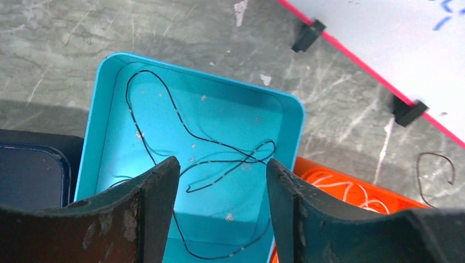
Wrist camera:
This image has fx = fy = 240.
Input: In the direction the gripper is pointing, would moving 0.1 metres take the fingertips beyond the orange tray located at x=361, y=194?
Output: Yes
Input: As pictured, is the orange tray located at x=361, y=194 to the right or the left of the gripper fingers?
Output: Right
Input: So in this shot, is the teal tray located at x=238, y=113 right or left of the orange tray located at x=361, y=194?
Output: Left
